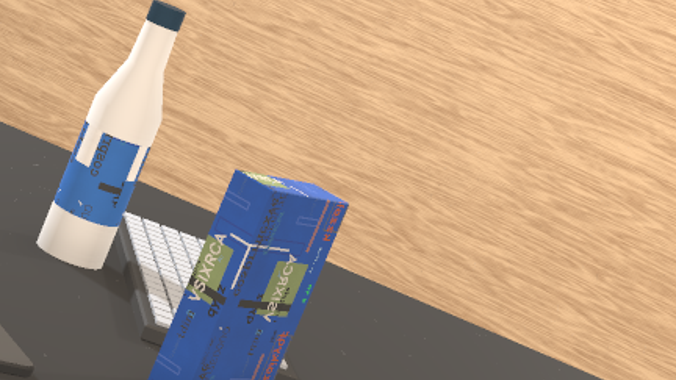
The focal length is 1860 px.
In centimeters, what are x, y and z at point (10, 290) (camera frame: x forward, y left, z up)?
(142.2, 25.1, -7.7)

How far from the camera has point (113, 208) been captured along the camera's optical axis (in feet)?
5.155

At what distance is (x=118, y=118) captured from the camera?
5.085 feet

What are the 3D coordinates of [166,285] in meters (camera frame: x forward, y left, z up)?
(1.563, 0.144, -0.080)

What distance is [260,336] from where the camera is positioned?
1.362m

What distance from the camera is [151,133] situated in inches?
61.72

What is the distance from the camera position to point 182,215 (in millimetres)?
1947

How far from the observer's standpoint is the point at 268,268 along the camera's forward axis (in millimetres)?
1334

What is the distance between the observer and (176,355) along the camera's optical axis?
1.332 meters

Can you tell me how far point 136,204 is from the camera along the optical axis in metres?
1.907

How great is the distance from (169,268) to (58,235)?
0.109m
